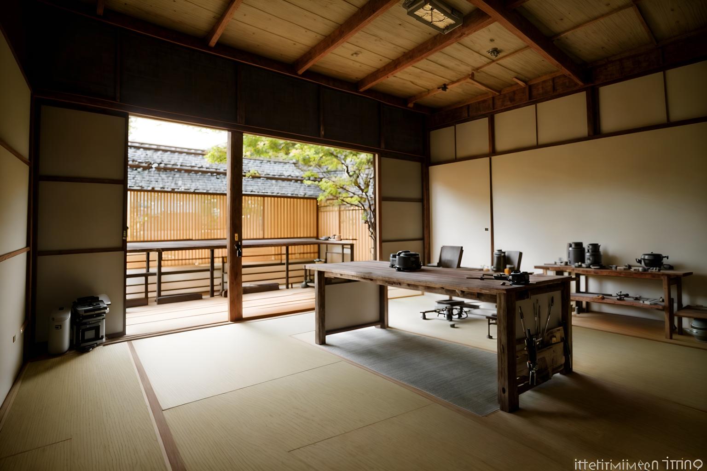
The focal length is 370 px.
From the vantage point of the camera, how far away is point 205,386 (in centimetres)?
287

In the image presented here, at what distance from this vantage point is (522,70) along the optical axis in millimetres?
5520

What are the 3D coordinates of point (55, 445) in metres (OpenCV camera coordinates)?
(-1.67, 1.18, 2.06)

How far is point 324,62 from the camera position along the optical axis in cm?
533

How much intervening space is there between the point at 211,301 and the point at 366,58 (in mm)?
4737

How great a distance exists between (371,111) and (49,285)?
5.10 meters

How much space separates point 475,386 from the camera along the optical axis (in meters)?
2.85

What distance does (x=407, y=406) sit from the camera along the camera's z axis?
2539 mm

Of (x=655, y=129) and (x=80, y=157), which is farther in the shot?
(x=655, y=129)

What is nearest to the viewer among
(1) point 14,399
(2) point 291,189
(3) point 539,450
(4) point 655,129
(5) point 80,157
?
(3) point 539,450

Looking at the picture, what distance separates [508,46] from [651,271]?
3.28m

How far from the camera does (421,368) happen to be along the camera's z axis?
3.27 m

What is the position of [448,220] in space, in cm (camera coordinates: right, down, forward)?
(182, -29, 705)

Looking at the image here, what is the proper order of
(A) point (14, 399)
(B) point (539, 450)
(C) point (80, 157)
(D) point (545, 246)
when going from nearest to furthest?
(B) point (539, 450) → (A) point (14, 399) → (C) point (80, 157) → (D) point (545, 246)

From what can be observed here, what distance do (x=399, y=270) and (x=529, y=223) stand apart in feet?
11.1

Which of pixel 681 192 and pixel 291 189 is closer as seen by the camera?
pixel 681 192

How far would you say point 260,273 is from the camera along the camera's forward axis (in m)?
8.98

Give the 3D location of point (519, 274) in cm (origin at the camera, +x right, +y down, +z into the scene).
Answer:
(120, 28, 266)

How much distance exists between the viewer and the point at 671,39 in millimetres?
4539

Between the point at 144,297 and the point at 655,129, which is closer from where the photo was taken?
the point at 655,129

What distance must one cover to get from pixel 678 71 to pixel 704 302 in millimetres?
2842

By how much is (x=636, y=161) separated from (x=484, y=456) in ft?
15.6

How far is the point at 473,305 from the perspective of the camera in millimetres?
4973
